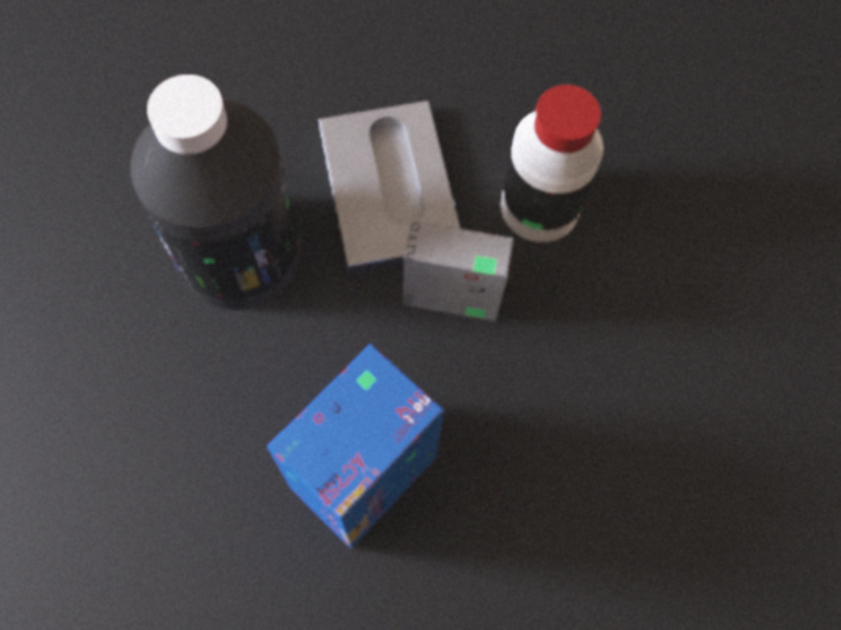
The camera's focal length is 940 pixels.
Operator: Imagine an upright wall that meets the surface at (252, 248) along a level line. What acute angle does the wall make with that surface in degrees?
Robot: 0
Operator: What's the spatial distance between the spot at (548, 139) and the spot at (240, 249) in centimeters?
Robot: 15.4
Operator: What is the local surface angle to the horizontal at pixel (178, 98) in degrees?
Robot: 0
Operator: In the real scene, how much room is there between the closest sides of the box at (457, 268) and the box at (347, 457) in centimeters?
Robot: 5.6
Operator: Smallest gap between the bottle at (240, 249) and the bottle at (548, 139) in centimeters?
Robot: 11.4
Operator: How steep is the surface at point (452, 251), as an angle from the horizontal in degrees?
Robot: 0
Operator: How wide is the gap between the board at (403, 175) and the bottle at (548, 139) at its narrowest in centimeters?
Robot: 2.7
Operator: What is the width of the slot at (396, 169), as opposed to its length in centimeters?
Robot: 2.2
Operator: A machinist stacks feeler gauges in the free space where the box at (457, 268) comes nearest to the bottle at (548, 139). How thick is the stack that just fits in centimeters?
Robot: 3.3
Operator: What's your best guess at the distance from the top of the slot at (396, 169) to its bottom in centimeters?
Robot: 0.9
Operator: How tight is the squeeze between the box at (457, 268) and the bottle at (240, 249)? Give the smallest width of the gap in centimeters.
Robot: 6.1
